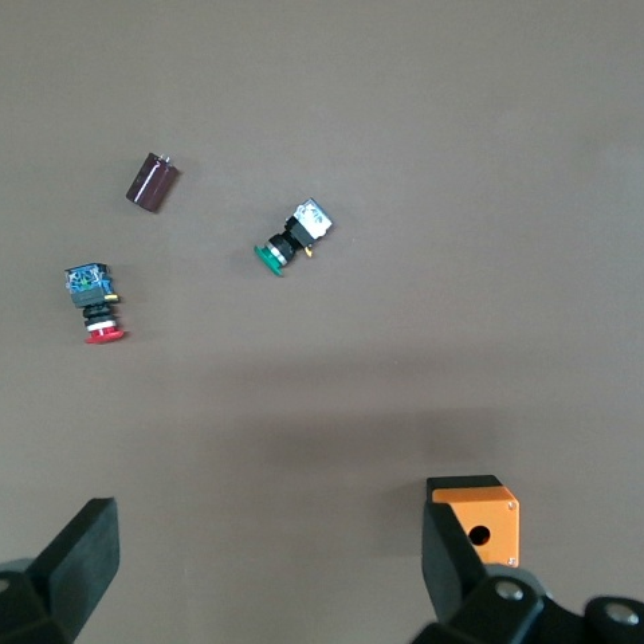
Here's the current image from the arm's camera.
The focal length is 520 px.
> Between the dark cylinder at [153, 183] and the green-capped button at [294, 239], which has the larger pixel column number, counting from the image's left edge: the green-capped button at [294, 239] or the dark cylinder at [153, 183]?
the green-capped button
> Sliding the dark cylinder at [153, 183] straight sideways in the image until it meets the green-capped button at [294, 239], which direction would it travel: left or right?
right
